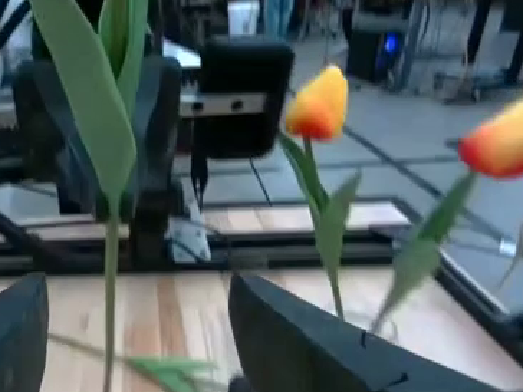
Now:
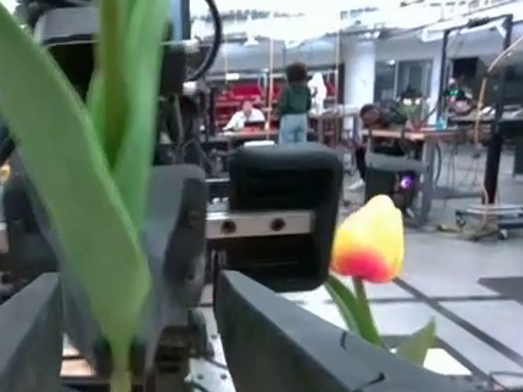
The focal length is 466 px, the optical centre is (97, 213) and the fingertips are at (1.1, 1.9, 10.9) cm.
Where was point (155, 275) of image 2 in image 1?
[139, 149]
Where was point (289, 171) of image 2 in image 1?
[247, 61]
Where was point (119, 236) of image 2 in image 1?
[116, 122]
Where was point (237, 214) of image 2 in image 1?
[205, 96]
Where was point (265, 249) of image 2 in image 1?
[226, 124]
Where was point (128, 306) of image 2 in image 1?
[120, 175]
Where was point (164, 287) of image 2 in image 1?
[145, 158]
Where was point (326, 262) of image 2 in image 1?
[276, 132]
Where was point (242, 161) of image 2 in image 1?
[209, 52]
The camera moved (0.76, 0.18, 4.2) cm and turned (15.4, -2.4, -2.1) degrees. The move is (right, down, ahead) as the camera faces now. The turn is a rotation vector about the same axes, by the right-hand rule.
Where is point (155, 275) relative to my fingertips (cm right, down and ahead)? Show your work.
Match in image 1: (139, 149)
Lens distortion: small
Without the rotation = (139, 149) rotated by (-15.4, 2.4, 2.1) degrees = (159, 277)
Shift in x = 159 - 155 = 4 px, too small to triangulate
Depth by eye: about 14.5 cm
Right of the camera = (x - centre x) * depth / focal length = (155 - 97) * 14.5 / 466 = 1.8 cm
Down from the camera = (y - centre y) * depth / focal length = (275 - 213) * 14.5 / 466 = 1.9 cm
Offset = (right, down, depth) - fingertips = (1.8, 1.9, 14.5) - (1.1, 1.9, 10.9) = (0.7, 0.0, 3.6) cm
Between the fingers? no
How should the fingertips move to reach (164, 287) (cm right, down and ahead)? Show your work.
Match in image 1: (145, 158)
Lens distortion: small
Without the rotation = (145, 158) rotated by (-15.4, 2.4, 2.1) degrees = (165, 286)
Shift in x = 165 - 164 = 1 px, too small to triangulate
Depth by eye: about 15.7 cm
Right of the camera = (x - centre x) * depth / focal length = (164 - 97) * 15.7 / 466 = 2.3 cm
Down from the camera = (y - centre y) * depth / focal length = (287 - 213) * 15.7 / 466 = 2.5 cm
Offset = (right, down, depth) - fingertips = (2.3, 2.5, 15.7) - (1.1, 1.9, 10.9) = (1.2, 0.6, 4.8) cm
Between the fingers? no
